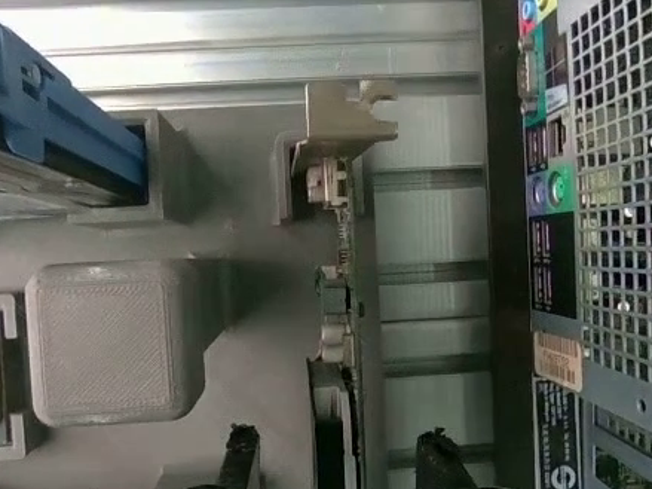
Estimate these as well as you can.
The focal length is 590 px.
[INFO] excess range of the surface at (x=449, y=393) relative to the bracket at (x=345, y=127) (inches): 5.0
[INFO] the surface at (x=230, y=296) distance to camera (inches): 9.4
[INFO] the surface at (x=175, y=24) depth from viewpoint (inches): 9.8
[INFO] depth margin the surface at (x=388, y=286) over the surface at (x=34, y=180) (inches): 4.2
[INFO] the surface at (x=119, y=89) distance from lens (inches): 9.7
